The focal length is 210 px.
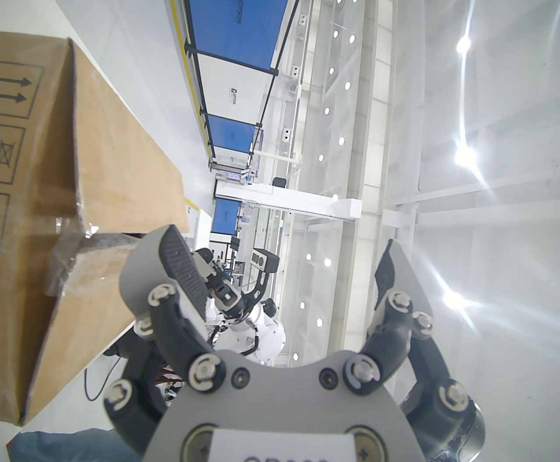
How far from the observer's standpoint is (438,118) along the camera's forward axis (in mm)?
3849

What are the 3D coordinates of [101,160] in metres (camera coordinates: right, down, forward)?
(-0.125, -0.048, 0.135)

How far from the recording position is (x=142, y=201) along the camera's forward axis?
0.648ft

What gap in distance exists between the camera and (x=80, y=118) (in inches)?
4.53

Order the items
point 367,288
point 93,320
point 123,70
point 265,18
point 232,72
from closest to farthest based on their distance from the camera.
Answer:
point 93,320, point 123,70, point 265,18, point 232,72, point 367,288

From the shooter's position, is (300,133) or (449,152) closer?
(449,152)

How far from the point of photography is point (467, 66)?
3300 mm

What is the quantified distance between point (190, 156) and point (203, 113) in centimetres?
89.4

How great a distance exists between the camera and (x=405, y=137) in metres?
4.54

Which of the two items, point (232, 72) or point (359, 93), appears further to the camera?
point (359, 93)

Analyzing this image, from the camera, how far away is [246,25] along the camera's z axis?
2130 millimetres

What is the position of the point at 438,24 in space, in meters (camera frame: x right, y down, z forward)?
(3.065, -4.175, 3.743)

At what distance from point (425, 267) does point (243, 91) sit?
441.0 cm

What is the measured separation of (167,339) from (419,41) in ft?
21.52

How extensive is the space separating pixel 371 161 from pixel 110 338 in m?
5.53

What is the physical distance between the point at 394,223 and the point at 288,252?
11.238 ft

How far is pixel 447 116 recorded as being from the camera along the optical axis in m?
3.68

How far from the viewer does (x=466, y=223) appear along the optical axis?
3.30 metres

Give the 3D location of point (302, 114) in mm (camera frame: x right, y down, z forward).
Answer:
(564, -3862, 6869)

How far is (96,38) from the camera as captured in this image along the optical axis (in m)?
1.01

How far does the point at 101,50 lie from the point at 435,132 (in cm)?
492.8

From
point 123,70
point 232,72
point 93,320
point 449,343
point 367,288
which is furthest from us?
point 367,288
